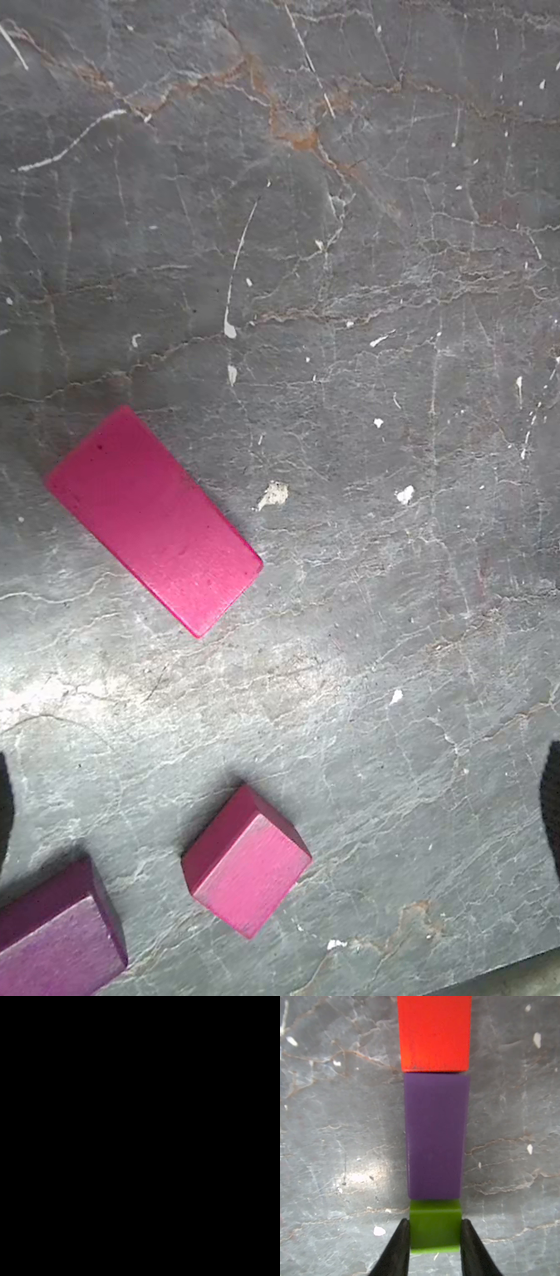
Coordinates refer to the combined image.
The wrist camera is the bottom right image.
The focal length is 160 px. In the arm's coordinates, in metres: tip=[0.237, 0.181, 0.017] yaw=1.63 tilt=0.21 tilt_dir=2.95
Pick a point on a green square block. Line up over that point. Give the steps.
Green square block: pixel (434, 1226)
Spot straight below the gripper: (439, 1225)
Error right in the picture ≈ -0.003 m
Error up in the picture ≈ 0.006 m
Picture right, in the arm's axes = (cos(yaw), sin(yaw)) = (cos(1.63), sin(1.63)) = (-0.059, 0.998)
Picture up, in the arm's axes = (-sin(yaw), cos(yaw)) = (-0.998, -0.059)
Move = error right × picture right + error up × picture up = -0.003 × (-0.059, 0.998) + 0.006 × (-0.998, -0.059) = (-0.006, -0.003) m
New position = tip + move = (0.237, 0.181) + (-0.006, -0.003) = (0.231, 0.178) m
Distance to move = √((-0.006)² + (-0.003)²) = 0.007 m
Lined up already (within 0.02 m)? 0.007 < 0.02, so yes
